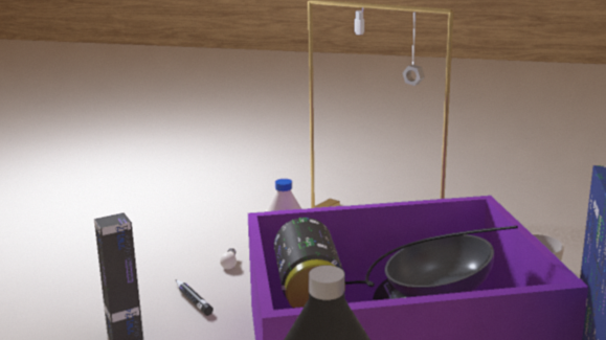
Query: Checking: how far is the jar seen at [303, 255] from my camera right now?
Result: 0.881 m
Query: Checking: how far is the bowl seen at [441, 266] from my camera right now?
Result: 1.013 m
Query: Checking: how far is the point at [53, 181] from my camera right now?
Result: 1.681 m
